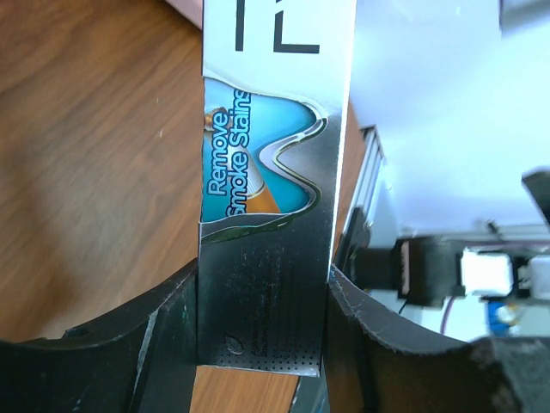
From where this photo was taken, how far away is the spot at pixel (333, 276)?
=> 0.115 m
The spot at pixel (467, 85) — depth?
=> 0.536 m
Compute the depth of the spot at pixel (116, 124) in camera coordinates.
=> 0.195 m
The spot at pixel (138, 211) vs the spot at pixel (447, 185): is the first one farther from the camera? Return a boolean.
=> false
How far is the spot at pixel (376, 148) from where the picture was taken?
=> 0.659 m
